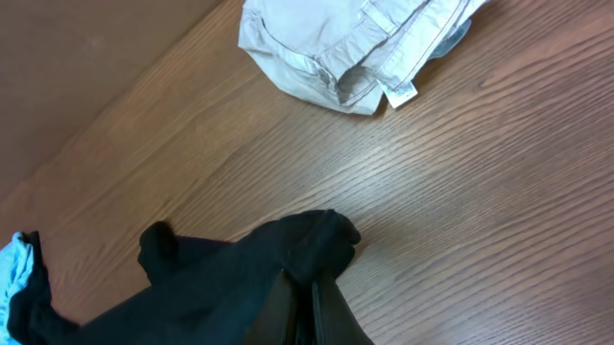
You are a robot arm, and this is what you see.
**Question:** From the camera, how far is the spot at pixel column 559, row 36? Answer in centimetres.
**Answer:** Roughly 37.6 centimetres.

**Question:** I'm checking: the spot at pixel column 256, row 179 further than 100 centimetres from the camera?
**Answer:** No.

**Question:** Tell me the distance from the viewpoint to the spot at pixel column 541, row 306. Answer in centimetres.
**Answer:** Roughly 36.0 centimetres.

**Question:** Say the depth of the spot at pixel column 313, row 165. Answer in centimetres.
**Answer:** Roughly 47.2 centimetres.

